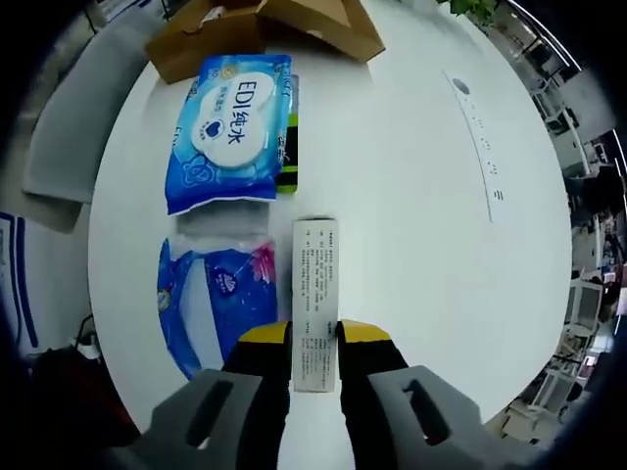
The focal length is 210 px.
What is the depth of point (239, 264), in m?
0.128
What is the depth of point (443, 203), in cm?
19.8
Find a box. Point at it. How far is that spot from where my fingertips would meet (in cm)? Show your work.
Where the fingertips would meet: pixel (331, 315), depth ≈ 12.8 cm
Box: pixel (316, 237), depth ≈ 13.3 cm
Forward = object depth - fingertip depth = 13.3 - 12.8 = 0.5 cm
Right of the fingertips ≈ -1.0 cm
Down from the fingertips ≈ -5.1 cm
Straight-line distance = √(forward² + right² + down²) = √(0.5² + (-1.0)² + (-5.1)²) = 5.2 cm
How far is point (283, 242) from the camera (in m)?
0.179
